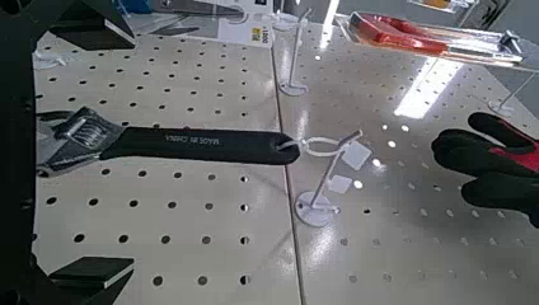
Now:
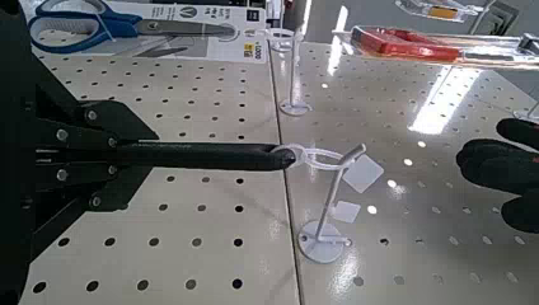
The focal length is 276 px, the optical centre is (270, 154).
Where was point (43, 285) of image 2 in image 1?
[82, 236]
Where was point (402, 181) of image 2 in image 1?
[385, 160]
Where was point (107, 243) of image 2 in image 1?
[131, 204]
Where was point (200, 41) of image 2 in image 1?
[211, 22]
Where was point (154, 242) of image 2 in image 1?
[172, 205]
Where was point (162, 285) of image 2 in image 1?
[181, 239]
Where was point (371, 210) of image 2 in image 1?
[357, 185]
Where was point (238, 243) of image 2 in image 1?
[243, 208]
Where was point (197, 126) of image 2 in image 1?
[203, 102]
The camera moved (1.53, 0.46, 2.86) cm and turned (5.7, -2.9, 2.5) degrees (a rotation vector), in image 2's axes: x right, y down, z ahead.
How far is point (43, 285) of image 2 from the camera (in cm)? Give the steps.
In image 1: (82, 236)
Lens distortion: small
With the camera's turn undone = (82, 236) rotated by (-5.7, 2.9, -2.5) degrees = (100, 272)
Parallax in x = 100 − 43 = 57 px
Pixels from centre = 100 − 270 = -170 px
Depth = (focal length × move right − pixels from centre × move ahead) / parallax = (276 × 1.53 − (-170) × 2.86) / 57 = (422.28 − (-486.2)) / 57 = 908.48 / 57 = 15.9 cm
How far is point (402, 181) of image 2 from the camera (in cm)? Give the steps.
In image 1: (385, 160)
Lens distortion: small
With the camera's turn undone = (385, 160) rotated by (-5.7, 2.9, -2.5) degrees = (403, 183)
Parallax in y = 183 − 181 = 2 px, too small to triangulate
Estimated depth ≈ 25.9 cm
